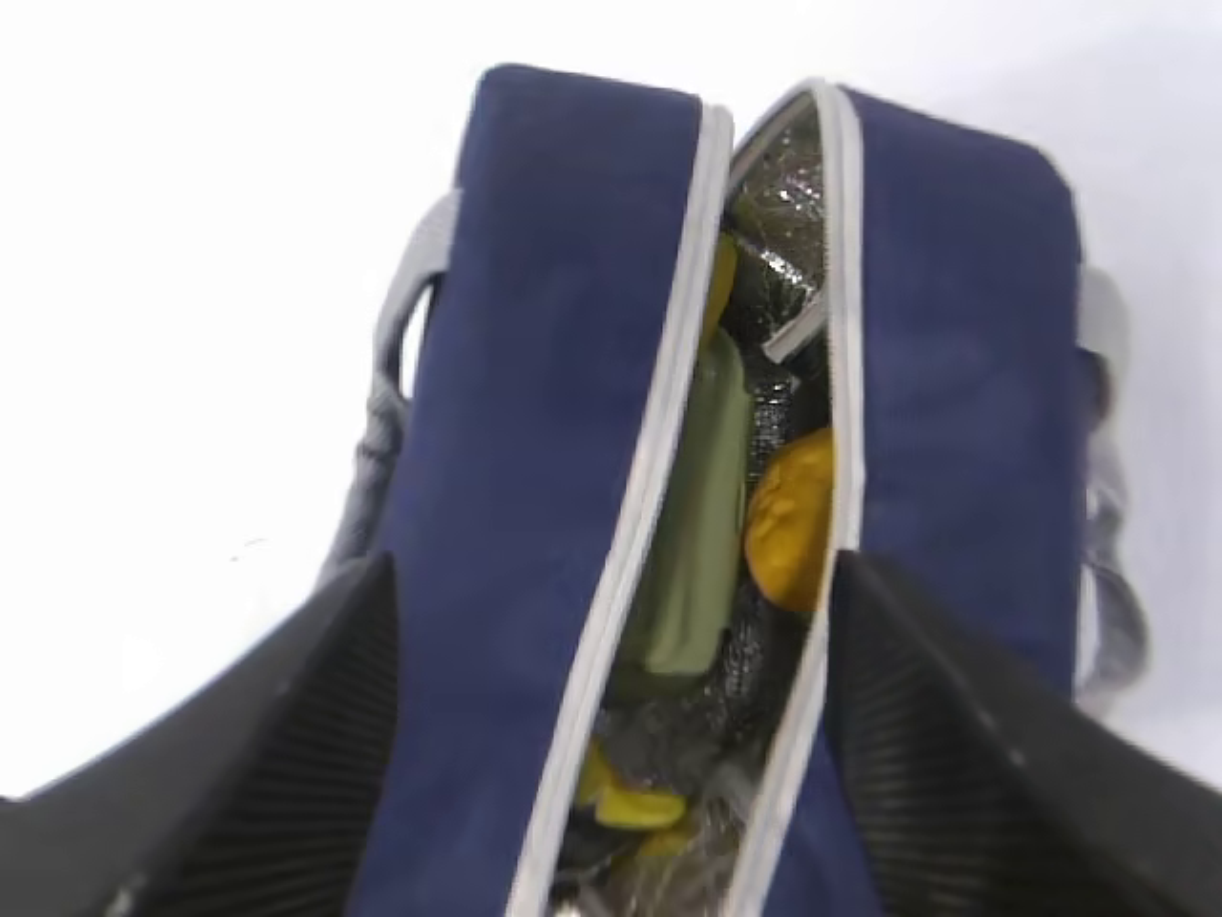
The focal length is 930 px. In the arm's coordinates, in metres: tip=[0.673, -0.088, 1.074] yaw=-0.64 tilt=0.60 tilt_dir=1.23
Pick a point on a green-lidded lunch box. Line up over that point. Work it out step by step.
Green-lidded lunch box: pixel (697, 518)
Going straight down, the gripper lands at: (717, 579)
Error right in the image ≈ -0.007 m
Error up in the image ≈ 0.021 m
Image right, in the arm's axes = (cos(yaw), sin(yaw)) = (cos(-0.64), sin(-0.64)) = (0.802, -0.597)
Image up, in the arm's axes = (-sin(yaw), cos(yaw)) = (0.597, 0.802)
Move = error right · image right + error up · image up = -0.007 · (0.802, -0.597) + 0.021 · (0.597, 0.802) = (0.007, 0.021) m
Goal = tip + move = (0.673, -0.088) + (0.007, 0.021) = (0.680, -0.067) m
Length of the move = √(0.007² + 0.021²) = 0.022 m
Lined up before moving (within 0.02 m)? 0.022 ≥ 0.02, so no
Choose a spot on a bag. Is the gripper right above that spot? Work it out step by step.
Bag: pixel (545, 383)
Going straight down, the gripper lands at: (717, 579)
Error right in the image ≈ -0.027 m
Error up in the image ≈ 0.046 m
Image right, in the arm's axes = (cos(yaw), sin(yaw)) = (cos(-0.64), sin(-0.64)) = (0.802, -0.597)
Image up, in the arm's axes = (-sin(yaw), cos(yaw)) = (0.597, 0.802)
Move = error right · image right + error up · image up = -0.027 · (0.802, -0.597) + 0.046 · (0.597, 0.802) = (0.006, 0.053) m
Goal = tip + move = (0.673, -0.088) + (0.006, 0.053) = (0.679, -0.035) m
Length of the move = √(0.006² + 0.053²) = 0.053 m
Lined up (within 0.02 m)? 0.053 ≥ 0.02, so no
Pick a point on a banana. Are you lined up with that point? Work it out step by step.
Banana: pixel (640, 805)
Going straight down, the gripper lands at: (717, 579)
Error right in the image ≈ -0.023 m
Error up in the image ≈ -0.066 m
Image right, in the arm's axes = (cos(yaw), sin(yaw)) = (cos(-0.64), sin(-0.64)) = (0.802, -0.597)
Image up, in the arm's axes = (-sin(yaw), cos(yaw)) = (0.597, 0.802)
Move = error right · image right + error up · image up = -0.023 · (0.802, -0.597) + (-0.066) · (0.597, 0.802) = (-0.058, -0.039) m
Goal = tip + move = (0.673, -0.088) + (-0.058, -0.039) = (0.615, -0.127) m
Length of the move = √((-0.058)² + (-0.039)²) = 0.070 m
Lined up (within 0.02 m)? 0.070 ≥ 0.02, so no
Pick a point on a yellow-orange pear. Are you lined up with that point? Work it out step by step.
Yellow-orange pear: pixel (793, 522)
Going straight down, the gripper lands at: (717, 579)
Error right in the image ≈ 0.026 m
Error up in the image ≈ 0.019 m
Image right, in the arm's axes = (cos(yaw), sin(yaw)) = (cos(-0.64), sin(-0.64)) = (0.802, -0.597)
Image up, in the arm's axes = (-sin(yaw), cos(yaw)) = (0.597, 0.802)
Move = error right · image right + error up · image up = 0.026 · (0.802, -0.597) + 0.019 · (0.597, 0.802) = (0.032, 0.000) m
Goal = tip + move = (0.673, -0.088) + (0.032, 0.000) = (0.705, -0.088) m
Length of the move = √(0.032² + 0.000²) = 0.032 m
Lined up (within 0.02 m)? 0.032 ≥ 0.02, so no
